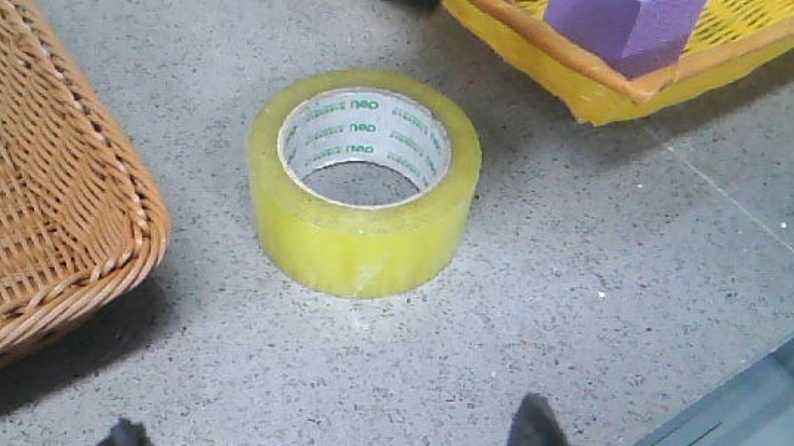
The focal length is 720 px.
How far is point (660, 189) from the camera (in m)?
0.40
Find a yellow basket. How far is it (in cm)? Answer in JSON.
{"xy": [543, 55], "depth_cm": 37.4}
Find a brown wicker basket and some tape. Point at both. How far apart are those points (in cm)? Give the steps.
Brown wicker basket: pixel (19, 214), depth ≈ 35.3 cm
Tape: pixel (382, 118), depth ≈ 37.9 cm
Gap across the image ≈ 18.4 cm
Depth gap = 37.9 - 35.3 = 2.6 cm
Straight-line distance = sqrt(gap across the image^2 + depth gap^2) = sqrt(18.4^2 + 2.6^2) = 18.6 cm
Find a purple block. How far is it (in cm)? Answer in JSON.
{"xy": [638, 34], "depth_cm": 38.3}
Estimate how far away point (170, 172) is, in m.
0.39
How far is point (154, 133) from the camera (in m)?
0.41
